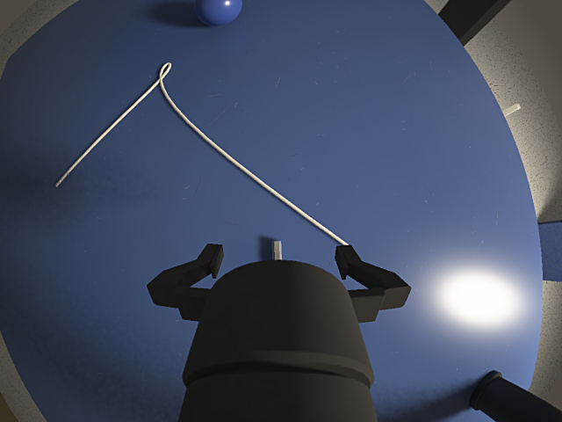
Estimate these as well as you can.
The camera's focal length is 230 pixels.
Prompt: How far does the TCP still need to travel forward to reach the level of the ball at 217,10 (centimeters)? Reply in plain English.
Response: In the pointing direction, the distance still to close between the jaws and the ball at 217,10 is 18.7 cm.

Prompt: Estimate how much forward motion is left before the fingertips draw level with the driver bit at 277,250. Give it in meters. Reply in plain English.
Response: Along the tool axis, the driver bit at 277,250 sits beyond the tool tip by 0.074 m.

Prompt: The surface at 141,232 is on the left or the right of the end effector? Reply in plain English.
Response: Compared with the jaws, the surface at 141,232 is off to the left.

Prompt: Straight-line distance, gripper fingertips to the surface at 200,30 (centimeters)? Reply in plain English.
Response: The straight-line distance between the gripper tips and the surface at 200,30 is 34.4 cm.

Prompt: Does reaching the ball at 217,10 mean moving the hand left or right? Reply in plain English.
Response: Horizontally, the ball at 217,10 is offset from the gripper to the left.

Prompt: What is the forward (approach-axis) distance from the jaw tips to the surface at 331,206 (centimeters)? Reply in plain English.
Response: Ignoring sideways offset, the surface at 331,206 is ahead of the fingertips along the tool axis by 10.8 cm.

